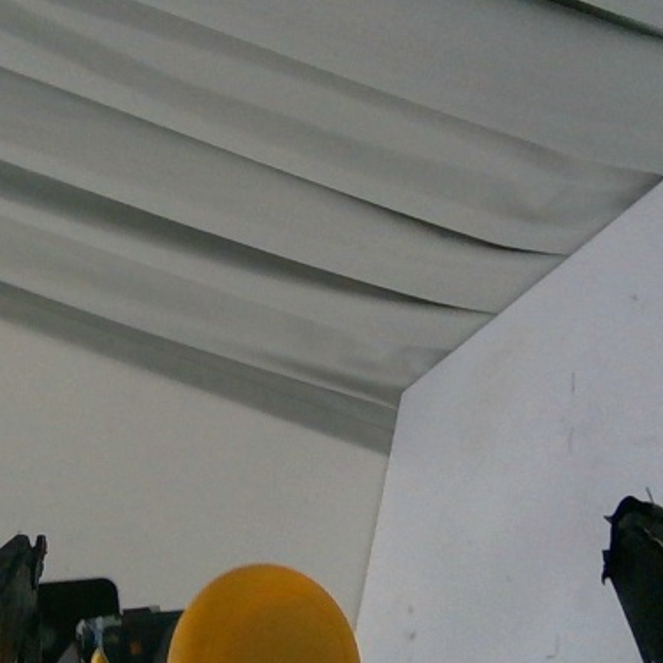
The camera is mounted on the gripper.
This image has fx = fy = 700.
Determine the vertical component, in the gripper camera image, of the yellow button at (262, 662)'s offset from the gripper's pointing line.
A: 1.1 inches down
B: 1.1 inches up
A
